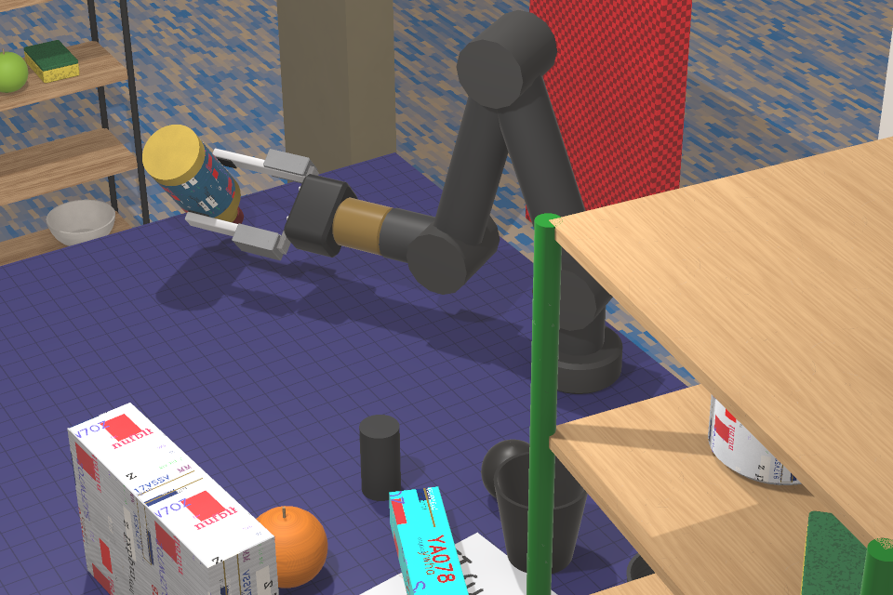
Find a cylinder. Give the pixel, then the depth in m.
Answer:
[379,456], 1.649 m

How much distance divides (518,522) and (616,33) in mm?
1517

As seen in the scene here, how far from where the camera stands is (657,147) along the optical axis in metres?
2.94

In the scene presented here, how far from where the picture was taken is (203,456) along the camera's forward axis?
1733 millimetres

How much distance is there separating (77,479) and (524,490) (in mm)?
377

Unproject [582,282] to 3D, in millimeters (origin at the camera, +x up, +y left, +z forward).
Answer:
(14, -127, 1743)

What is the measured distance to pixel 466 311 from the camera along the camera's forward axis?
1.94 meters

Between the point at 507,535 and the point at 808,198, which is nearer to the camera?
the point at 808,198

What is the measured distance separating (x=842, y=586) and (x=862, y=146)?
311 mm

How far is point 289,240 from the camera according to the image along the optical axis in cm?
190.6

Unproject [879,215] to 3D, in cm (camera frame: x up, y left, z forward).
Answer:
(5.0, -26.3, 114.0)

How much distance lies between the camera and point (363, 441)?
164.8cm

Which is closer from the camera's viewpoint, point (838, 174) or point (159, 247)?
point (838, 174)

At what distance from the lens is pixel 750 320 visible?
1.04 metres

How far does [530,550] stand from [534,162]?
53.8 centimetres

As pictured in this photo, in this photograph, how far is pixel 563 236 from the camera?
1123mm

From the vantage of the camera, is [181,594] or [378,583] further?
[378,583]

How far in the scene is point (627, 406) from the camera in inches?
48.90
